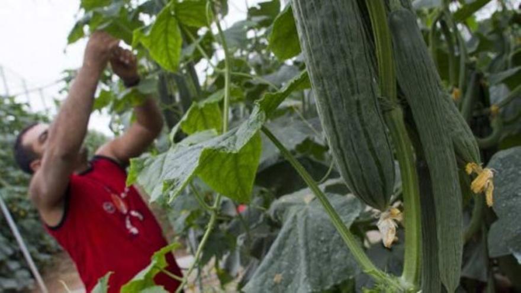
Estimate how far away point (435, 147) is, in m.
0.51
